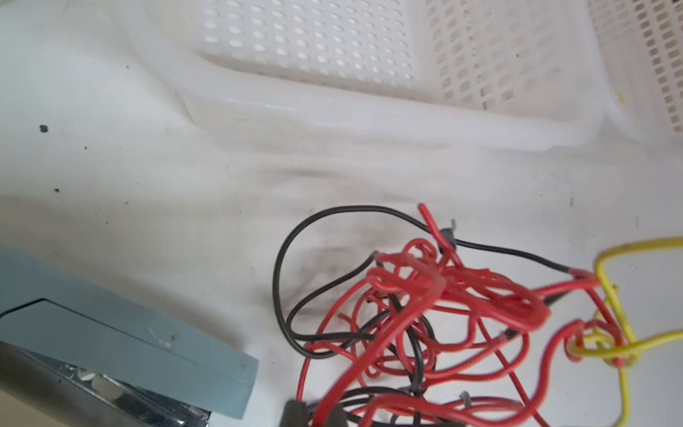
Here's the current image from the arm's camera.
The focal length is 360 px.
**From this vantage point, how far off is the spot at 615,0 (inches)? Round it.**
17 in.

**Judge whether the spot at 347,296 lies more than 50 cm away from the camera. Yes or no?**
No.

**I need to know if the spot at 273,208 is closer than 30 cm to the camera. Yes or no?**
Yes.

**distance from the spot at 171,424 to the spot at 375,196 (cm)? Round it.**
18 cm.

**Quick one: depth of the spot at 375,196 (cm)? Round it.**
26 cm.

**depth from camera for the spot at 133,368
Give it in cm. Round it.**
14 cm.

